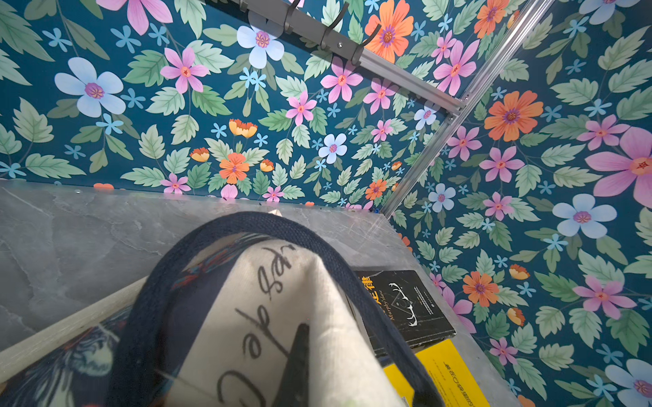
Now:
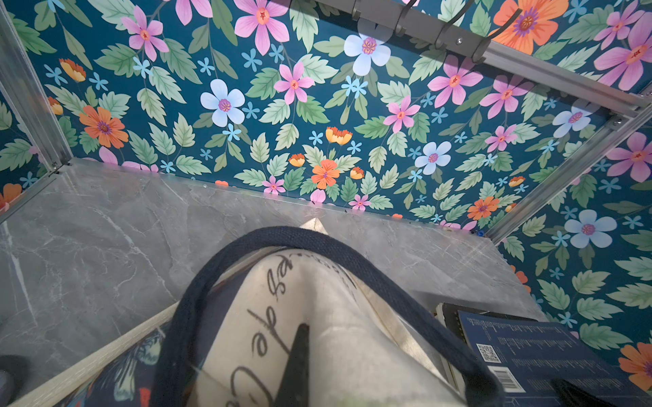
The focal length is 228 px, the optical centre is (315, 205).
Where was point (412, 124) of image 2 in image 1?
[311, 117]
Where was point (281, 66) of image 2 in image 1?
[167, 50]
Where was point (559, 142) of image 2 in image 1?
[419, 133]
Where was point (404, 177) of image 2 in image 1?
[311, 167]
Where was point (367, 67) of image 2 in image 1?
[263, 60]
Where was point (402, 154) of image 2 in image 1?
[307, 145]
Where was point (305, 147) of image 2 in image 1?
[207, 140]
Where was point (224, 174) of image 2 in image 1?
[106, 175]
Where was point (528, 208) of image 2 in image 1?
[406, 186]
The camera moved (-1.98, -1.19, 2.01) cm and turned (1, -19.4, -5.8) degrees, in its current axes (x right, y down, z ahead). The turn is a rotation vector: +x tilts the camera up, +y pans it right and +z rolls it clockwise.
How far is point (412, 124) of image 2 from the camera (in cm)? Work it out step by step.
Same point in image 1: (311, 117)
Lens distortion: small
With the camera's turn undone = (311, 117) rotated by (-1, 19.4, 5.8) degrees = (400, 121)
Shift in x = 400 - 412 = -12 px
Pixels from centre = 400 - 315 = 85 px
Depth = (focal length * move right - pixels from centre * move ahead) / shift = (228 * (-1.98) - 85 * 2.01) / (-12) = (-451.44 - 170.85) / (-12) = -622.29 / (-12) = 51.9 cm
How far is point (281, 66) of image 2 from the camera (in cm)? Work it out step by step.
Same point in image 1: (167, 50)
Lens distortion: small, but non-square pixels can throw off triangulation
Depth: about 43.6 cm
